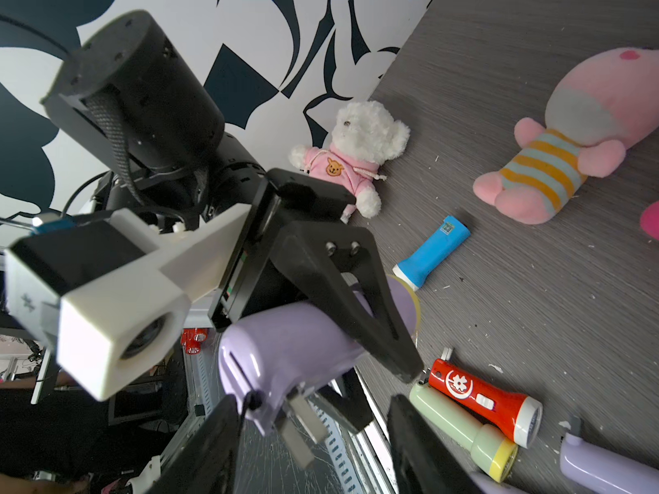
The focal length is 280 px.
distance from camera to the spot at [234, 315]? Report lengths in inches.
5.9 in.
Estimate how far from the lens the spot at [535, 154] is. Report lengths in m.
0.323 m.
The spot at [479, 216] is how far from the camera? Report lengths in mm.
413 mm.
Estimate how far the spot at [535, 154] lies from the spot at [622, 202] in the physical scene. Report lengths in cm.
10.2 cm.
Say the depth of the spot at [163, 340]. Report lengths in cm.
10.1 cm.
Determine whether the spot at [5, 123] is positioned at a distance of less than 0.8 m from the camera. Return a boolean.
True
